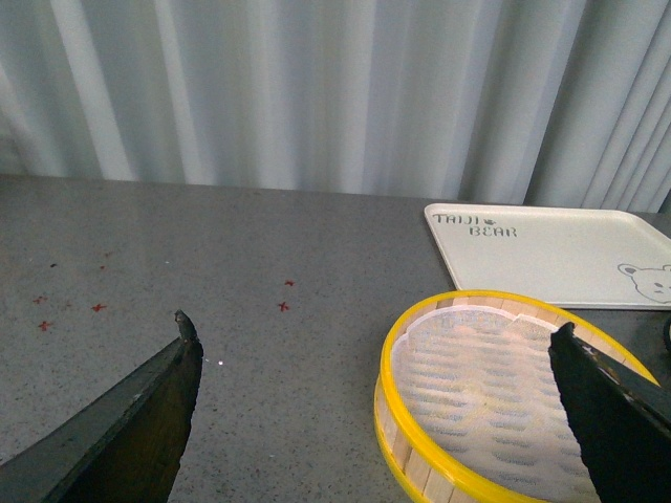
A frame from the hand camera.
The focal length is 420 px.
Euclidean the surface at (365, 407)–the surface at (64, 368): 285 mm
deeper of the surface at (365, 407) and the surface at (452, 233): the surface at (452, 233)
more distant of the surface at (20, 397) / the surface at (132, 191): the surface at (132, 191)
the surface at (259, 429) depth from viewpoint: 346 mm
